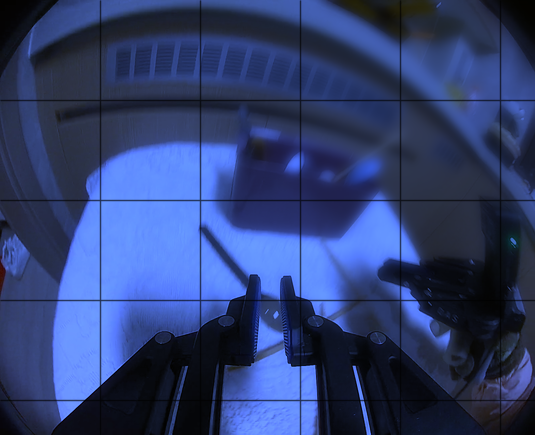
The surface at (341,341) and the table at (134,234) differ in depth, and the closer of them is the surface at (341,341).
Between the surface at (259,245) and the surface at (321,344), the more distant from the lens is the surface at (259,245).
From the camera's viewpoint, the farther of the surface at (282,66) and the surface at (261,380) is the surface at (282,66).
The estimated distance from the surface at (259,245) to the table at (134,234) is 6 in.
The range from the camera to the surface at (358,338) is 3 in.
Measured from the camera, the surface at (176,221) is 10 in away.
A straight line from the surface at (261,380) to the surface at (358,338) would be 6 in long.
